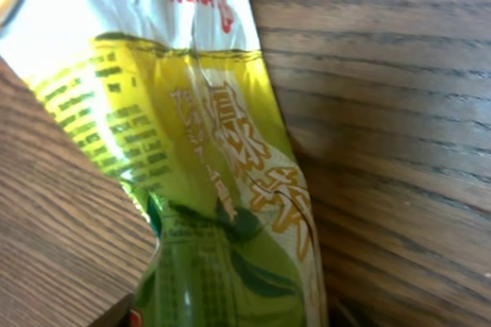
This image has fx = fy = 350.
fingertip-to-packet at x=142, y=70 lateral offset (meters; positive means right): -0.02
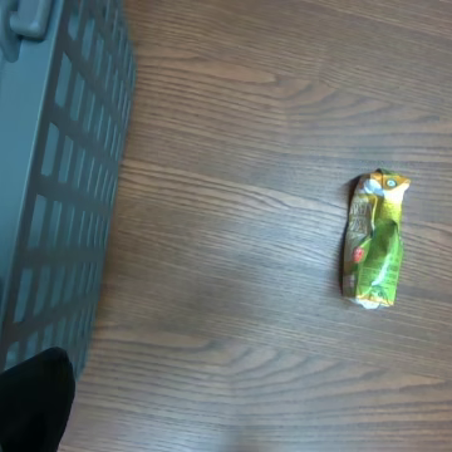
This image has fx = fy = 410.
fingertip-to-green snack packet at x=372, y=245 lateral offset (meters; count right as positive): 0.09
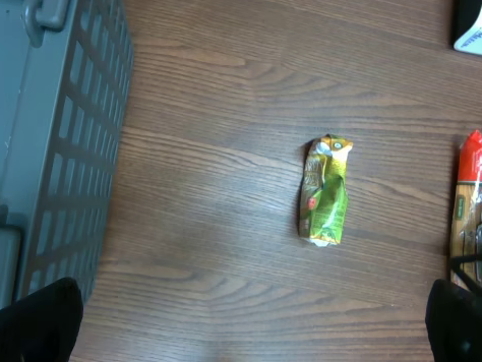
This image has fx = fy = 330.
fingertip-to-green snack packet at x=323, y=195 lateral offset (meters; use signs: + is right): 0.09
